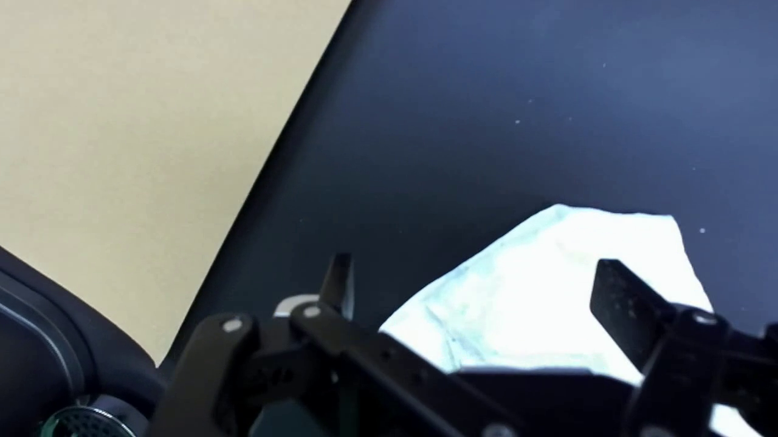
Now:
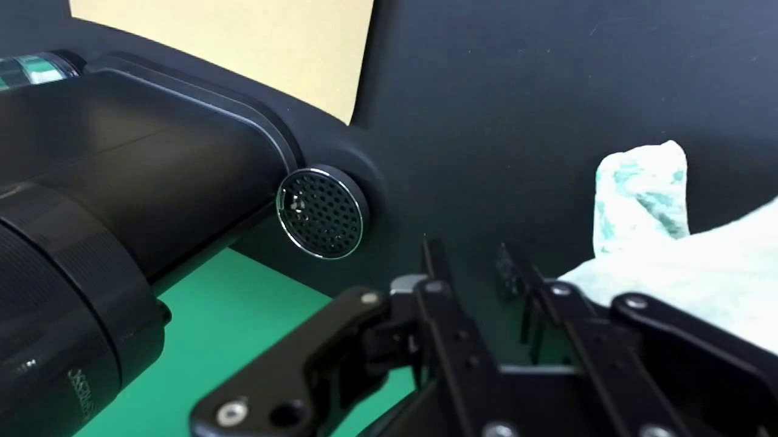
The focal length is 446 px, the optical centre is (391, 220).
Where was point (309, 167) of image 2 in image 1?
[93, 402]
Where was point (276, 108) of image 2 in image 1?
[75, 315]
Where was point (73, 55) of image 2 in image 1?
out of view
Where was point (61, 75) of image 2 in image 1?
out of view
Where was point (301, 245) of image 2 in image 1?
out of view
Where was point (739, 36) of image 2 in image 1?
hidden
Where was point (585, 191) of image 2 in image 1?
out of view
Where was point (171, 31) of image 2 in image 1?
out of view
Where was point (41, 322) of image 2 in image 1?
out of view
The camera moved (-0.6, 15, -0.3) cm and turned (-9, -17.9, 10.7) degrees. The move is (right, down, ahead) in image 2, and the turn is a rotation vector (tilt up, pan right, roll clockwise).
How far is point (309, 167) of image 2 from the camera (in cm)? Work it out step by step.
Match in image 1: (93, 402)
Lens distortion: small
Corrected for the turn = (93, 402) rotated by (9, 17.9, -10.7) degrees = (298, 338)
Disparity in y = 338 − 167 = 171 px
Pixels from centre = 338 − 220 = 118 px
Depth = (focal length × move down − pixels from centre × move ahead) / disparity = (446 × 15 − 118 × (-0.3)) / 171 = (6690 − (-35.4)) / 171 = 6725.4 / 171 = 39.3 cm
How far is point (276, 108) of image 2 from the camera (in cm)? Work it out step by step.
Match in image 1: (75, 315)
Lens distortion: small
Corrected for the turn = (75, 315) rotated by (9, 17.9, -10.7) degrees = (268, 271)
Disparity in y = 271 − 108 = 163 px
Pixels from centre = 271 − 220 = 51 px
Depth = (focal length × move down − pixels from centre × move ahead) / disparity = (446 × 15 − 51 × (-0.3)) / 163 = (6690 − (-15.3)) / 163 = 6705.3 / 163 = 41.1 cm
